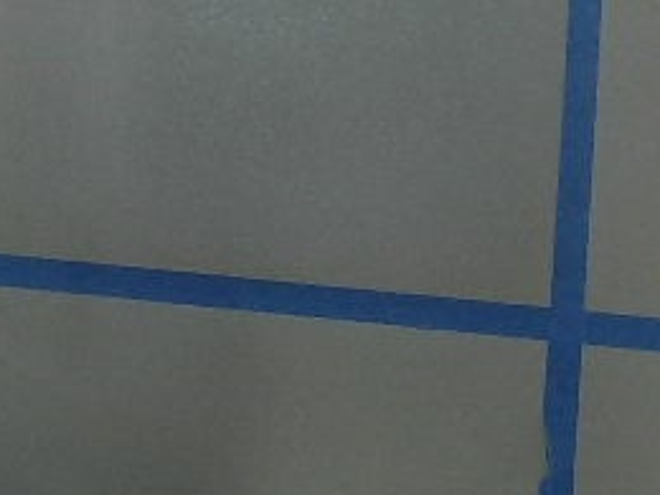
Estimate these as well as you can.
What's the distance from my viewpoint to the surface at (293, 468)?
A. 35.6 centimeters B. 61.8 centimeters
A
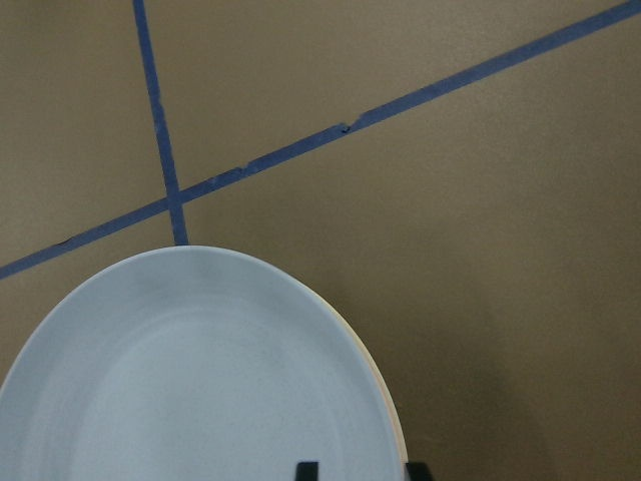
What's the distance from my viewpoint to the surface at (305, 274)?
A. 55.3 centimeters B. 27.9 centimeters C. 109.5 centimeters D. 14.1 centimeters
B
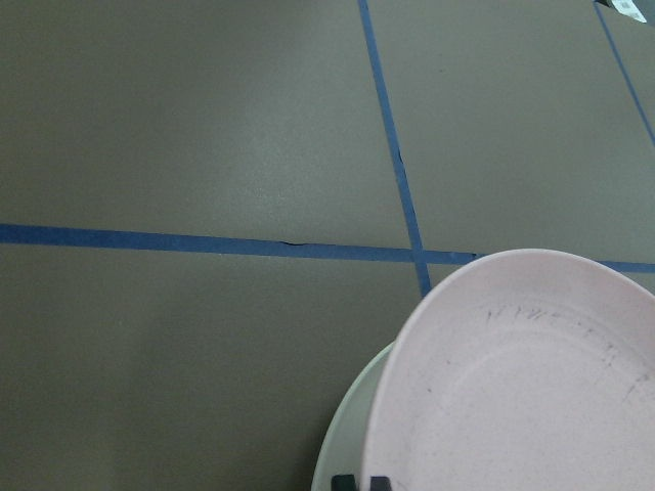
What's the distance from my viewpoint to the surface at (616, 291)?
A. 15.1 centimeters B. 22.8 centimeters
B
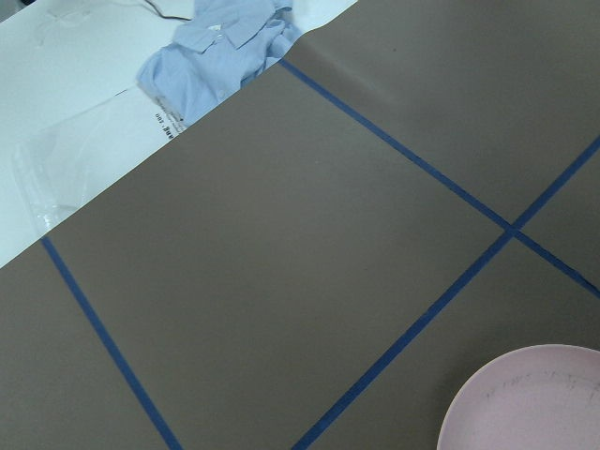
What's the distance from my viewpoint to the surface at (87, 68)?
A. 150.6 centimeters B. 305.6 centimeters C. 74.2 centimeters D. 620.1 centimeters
C
